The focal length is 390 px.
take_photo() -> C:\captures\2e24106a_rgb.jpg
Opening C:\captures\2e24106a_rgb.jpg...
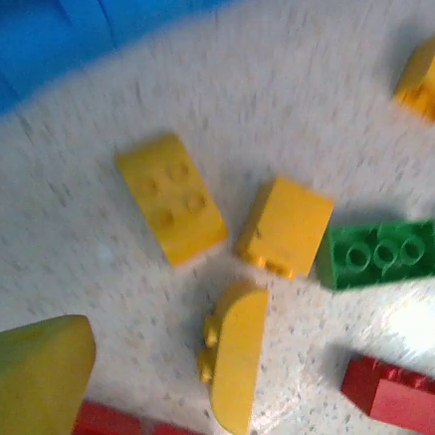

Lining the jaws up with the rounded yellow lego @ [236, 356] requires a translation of 16 millimeters left and 67 millimeters down.
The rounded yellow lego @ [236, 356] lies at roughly 169 millimeters from the camera.
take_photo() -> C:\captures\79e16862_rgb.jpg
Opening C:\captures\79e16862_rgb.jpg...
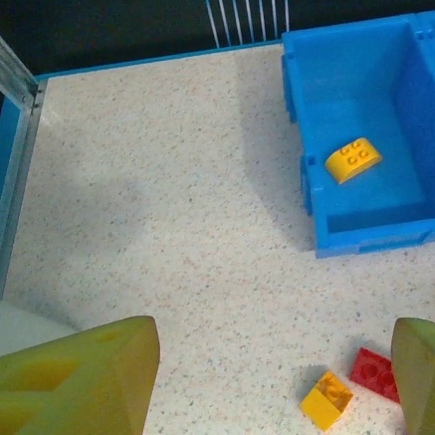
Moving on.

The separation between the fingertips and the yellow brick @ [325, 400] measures 289 millimeters.
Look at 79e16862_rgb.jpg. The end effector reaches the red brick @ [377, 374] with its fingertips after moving 96 millimeters right, 231 millimeters down and 173 millimeters forward.
